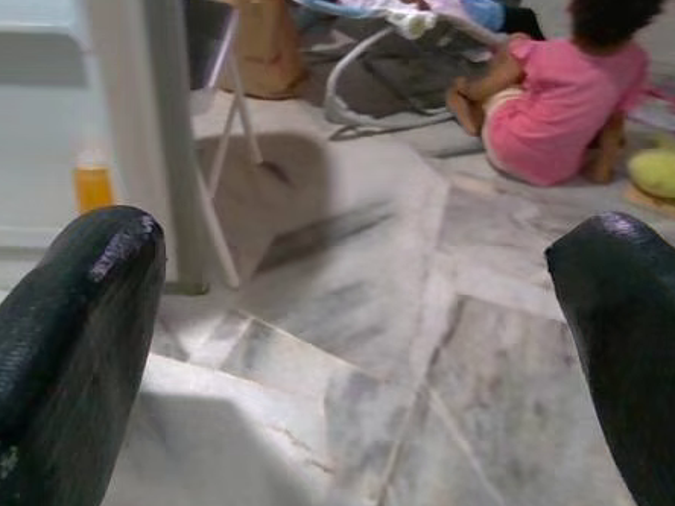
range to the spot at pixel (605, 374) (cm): 9.2
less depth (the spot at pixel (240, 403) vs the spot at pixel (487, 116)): spot at pixel (240, 403)
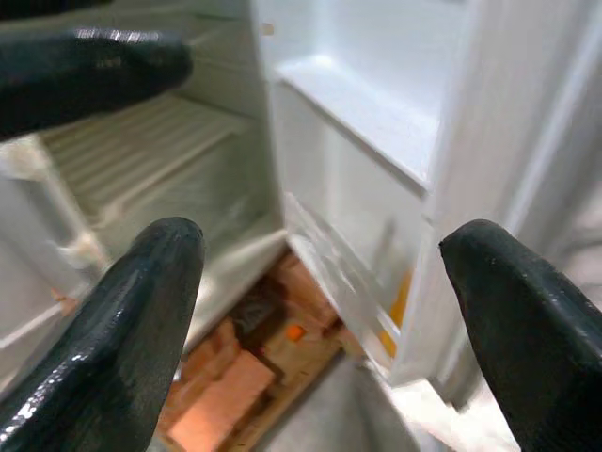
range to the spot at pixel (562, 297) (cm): 6.6
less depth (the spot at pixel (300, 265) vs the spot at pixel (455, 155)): spot at pixel (455, 155)
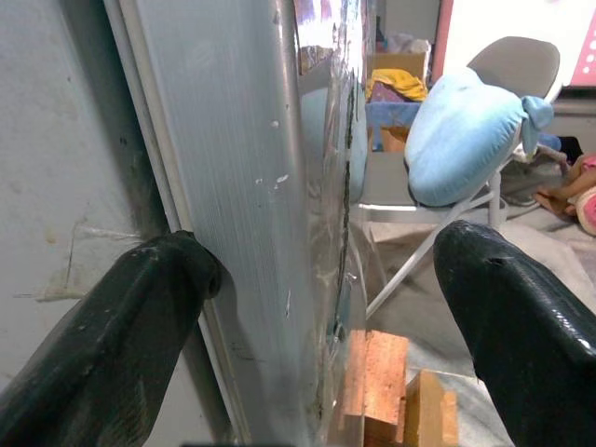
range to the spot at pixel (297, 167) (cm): 8.4
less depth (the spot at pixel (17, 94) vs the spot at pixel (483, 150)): spot at pixel (17, 94)
